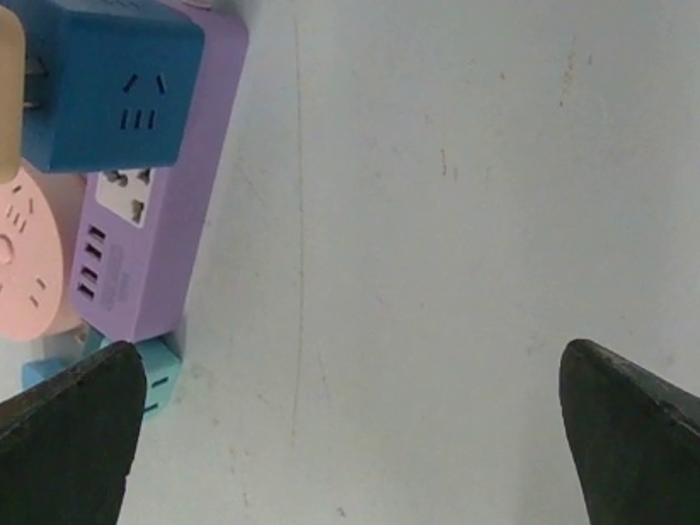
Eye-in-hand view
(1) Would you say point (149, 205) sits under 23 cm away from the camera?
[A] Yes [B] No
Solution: B
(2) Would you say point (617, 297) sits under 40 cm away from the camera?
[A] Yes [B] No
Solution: A
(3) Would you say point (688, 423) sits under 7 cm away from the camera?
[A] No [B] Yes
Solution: A
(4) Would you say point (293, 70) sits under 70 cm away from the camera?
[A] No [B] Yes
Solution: B
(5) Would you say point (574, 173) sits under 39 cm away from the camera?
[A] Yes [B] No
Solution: A
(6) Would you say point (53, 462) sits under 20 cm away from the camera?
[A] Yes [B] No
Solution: A
